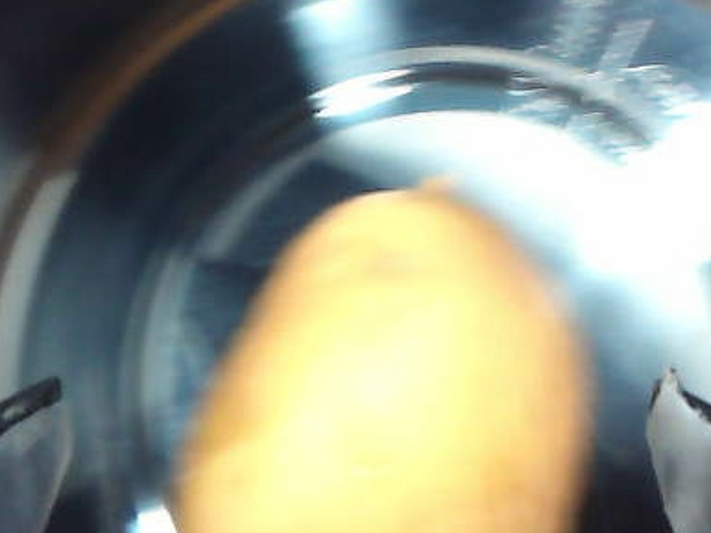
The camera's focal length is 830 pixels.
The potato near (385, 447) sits 11.1 cm from the camera.
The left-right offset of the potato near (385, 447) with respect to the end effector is 0.3 cm to the right.
